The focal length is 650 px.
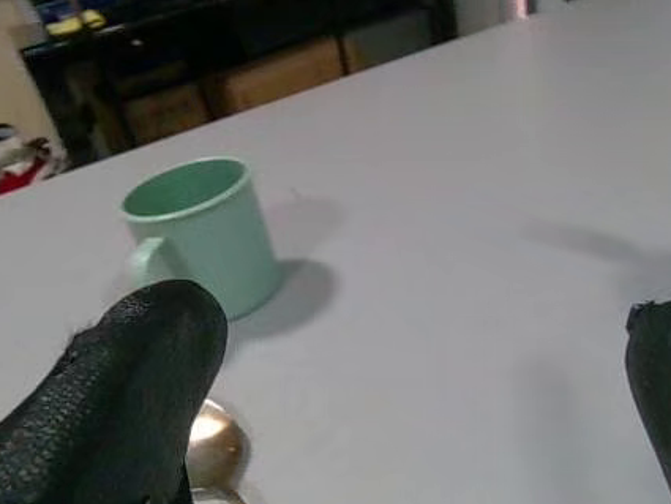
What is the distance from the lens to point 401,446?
10.88 inches

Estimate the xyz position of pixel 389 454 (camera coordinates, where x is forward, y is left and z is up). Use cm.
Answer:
(27.4, -2.3, -8.7)

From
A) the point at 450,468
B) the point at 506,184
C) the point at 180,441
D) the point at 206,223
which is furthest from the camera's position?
the point at 506,184

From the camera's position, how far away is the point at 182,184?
1.305ft

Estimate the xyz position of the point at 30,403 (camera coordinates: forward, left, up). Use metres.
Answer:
(0.067, 0.031, -0.016)

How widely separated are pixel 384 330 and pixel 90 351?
0.916 feet

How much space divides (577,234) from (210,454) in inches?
9.78

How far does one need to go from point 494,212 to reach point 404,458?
8.25 inches

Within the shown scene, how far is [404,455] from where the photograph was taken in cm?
27.1

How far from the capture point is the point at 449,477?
25.7 centimetres

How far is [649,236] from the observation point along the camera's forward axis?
0.369m

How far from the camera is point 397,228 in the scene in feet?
1.431

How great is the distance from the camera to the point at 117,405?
0.068 meters

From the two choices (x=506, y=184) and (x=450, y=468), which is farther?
(x=506, y=184)

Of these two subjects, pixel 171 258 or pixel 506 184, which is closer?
pixel 171 258

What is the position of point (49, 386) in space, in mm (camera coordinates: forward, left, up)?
(69, 30, -14)

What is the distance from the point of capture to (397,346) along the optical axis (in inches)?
13.11

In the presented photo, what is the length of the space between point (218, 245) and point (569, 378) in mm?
193

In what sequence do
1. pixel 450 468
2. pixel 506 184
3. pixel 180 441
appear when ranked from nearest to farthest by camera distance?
pixel 180 441 → pixel 450 468 → pixel 506 184

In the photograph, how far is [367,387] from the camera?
0.312 meters

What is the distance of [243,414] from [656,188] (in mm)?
298

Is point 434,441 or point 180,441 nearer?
point 180,441

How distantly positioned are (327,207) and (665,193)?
23.2 centimetres
